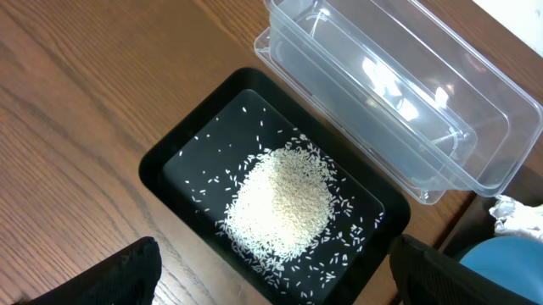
Fingertips: closer than 50 cm to the black tray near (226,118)?
Yes

